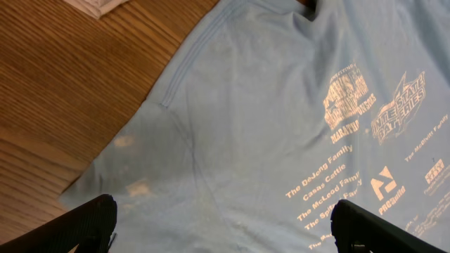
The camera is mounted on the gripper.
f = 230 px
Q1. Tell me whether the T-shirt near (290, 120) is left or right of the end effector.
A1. Right.

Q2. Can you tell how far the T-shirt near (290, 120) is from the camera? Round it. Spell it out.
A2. Twenty-seven centimetres.

